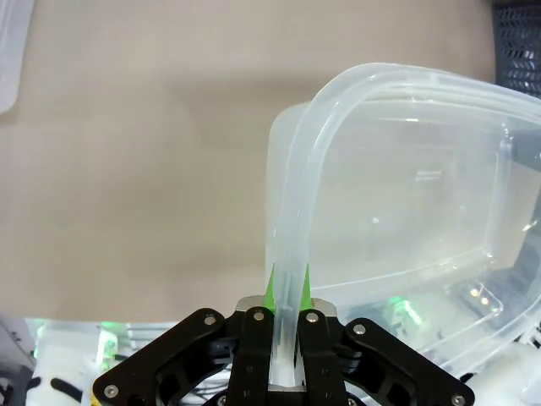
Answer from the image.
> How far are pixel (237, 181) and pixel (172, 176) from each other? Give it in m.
0.074
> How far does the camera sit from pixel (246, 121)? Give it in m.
0.327
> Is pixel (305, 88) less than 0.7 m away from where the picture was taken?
Yes.
